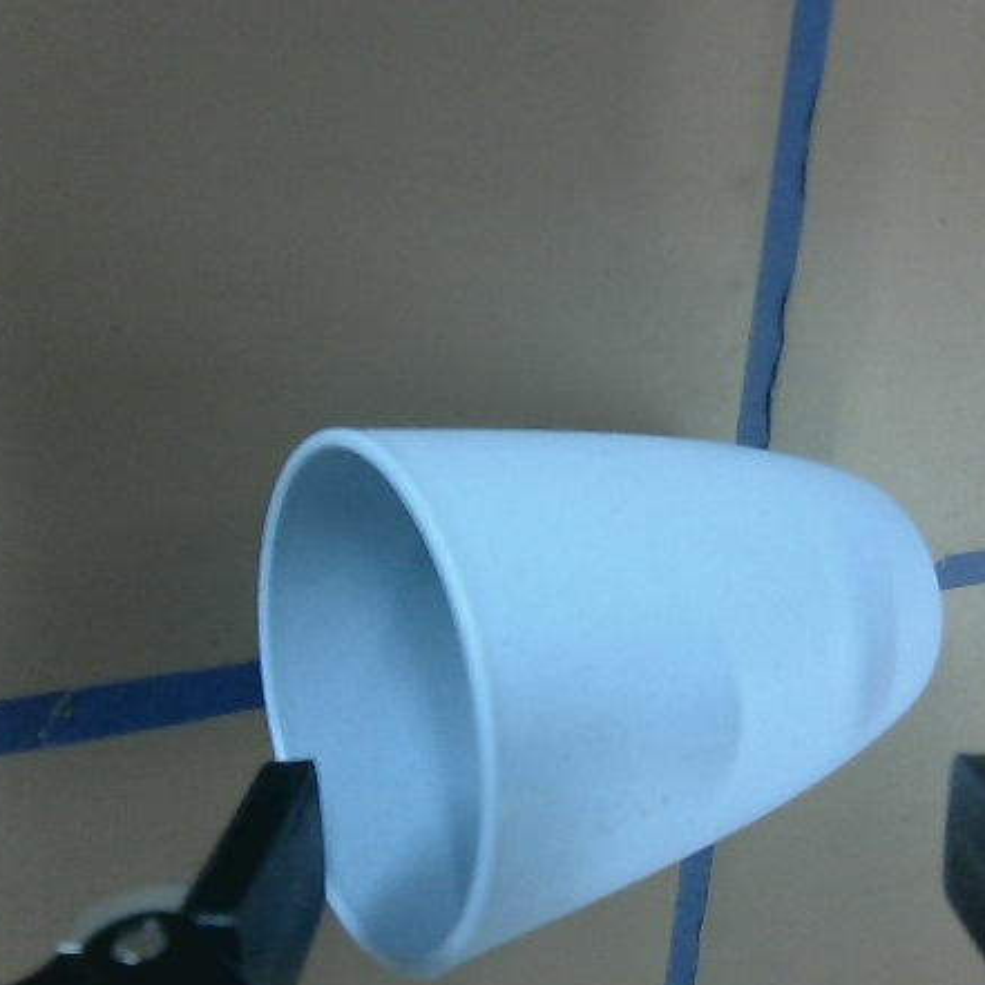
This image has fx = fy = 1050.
Please give the horizontal and the vertical move that line up the jaws with the cup. Use inches. Round it. Leave out the unit. Use signs: + is left and up.
Answer: (0, 1)
depth of the cup
Use inches. Round it. Leave out the unit.
Answer: 5
